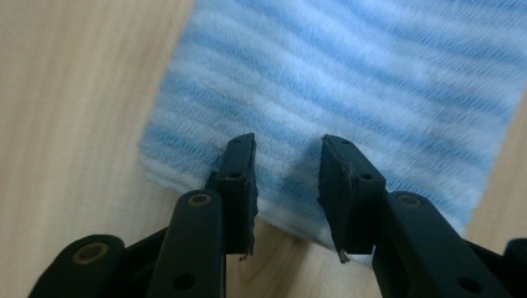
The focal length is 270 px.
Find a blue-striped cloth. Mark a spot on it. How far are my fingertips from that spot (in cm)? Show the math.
Where the fingertips would meet: pixel (286, 167), depth ≈ 11.4 cm
Blue-striped cloth: pixel (348, 93), depth ≈ 11.4 cm
Ahead = object depth - fingertip depth = 11.4 - 11.4 = 0.0 cm
Right of the fingertips ≈ 2.6 cm
Down from the fingertips ≈ -3.1 cm
Total distance = sqrt(ahead^2 + right^2 + down^2) = sqrt(0.0^2 + 2.6^2 + (-3.1)^2) = 4.0 cm
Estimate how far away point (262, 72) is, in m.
0.106
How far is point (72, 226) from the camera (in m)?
0.134
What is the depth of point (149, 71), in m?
0.133
